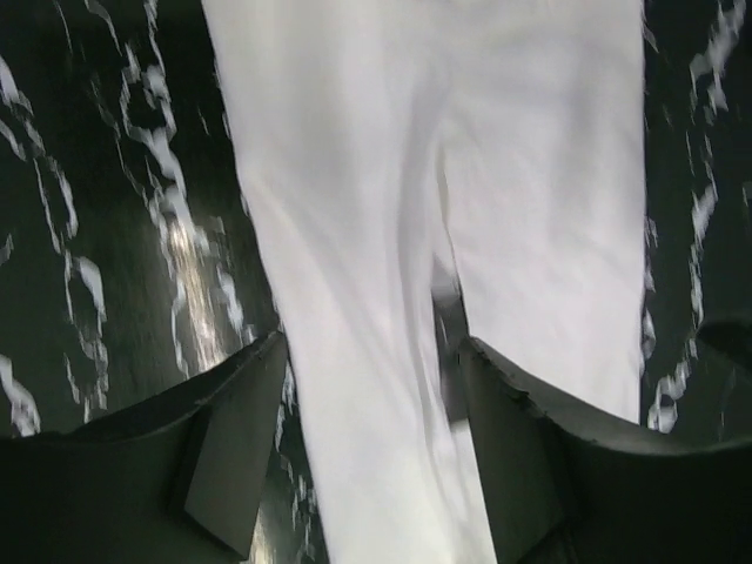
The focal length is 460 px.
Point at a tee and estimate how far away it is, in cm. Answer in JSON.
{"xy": [470, 175], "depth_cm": 25.6}
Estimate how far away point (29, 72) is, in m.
0.206
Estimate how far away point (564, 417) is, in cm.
8.1
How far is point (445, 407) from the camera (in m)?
0.302
